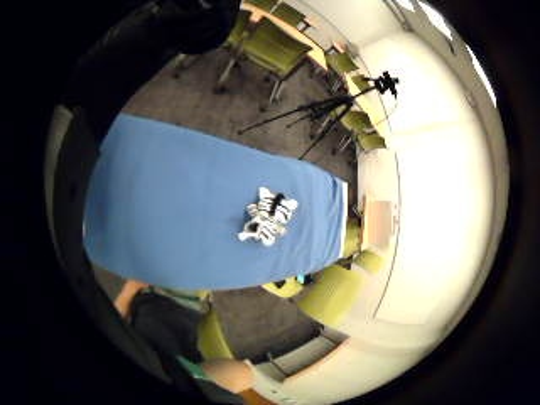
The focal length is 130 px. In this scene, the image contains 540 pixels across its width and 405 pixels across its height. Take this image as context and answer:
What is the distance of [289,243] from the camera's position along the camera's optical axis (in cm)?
47.0

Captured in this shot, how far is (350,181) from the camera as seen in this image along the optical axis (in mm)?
2114

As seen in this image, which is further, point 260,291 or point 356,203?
point 356,203

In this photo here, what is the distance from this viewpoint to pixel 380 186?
74.30 inches

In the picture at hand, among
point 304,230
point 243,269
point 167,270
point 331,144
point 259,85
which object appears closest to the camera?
point 167,270

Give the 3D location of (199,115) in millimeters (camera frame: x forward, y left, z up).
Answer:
(903, 655, 702)

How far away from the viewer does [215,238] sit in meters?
0.328

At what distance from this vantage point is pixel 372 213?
0.962m

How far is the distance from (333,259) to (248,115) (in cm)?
140.7

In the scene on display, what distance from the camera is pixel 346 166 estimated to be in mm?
2089

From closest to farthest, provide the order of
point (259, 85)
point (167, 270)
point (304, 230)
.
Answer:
point (167, 270), point (304, 230), point (259, 85)

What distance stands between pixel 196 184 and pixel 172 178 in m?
0.067

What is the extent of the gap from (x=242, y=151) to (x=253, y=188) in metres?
0.124

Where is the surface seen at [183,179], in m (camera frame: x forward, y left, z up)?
(0.288, 0.239, 0.040)

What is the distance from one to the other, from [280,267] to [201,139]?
0.512 m

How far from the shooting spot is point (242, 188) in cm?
37.9

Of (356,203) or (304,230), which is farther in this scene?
(356,203)

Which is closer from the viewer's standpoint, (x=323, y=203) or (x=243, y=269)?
(x=243, y=269)

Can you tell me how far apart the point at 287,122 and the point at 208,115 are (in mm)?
908

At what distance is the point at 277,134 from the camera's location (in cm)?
133.4

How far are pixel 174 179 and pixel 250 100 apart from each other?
1.321 m

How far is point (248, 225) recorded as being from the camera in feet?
1.155

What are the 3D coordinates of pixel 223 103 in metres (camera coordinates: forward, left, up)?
(1.013, 0.491, 0.887)
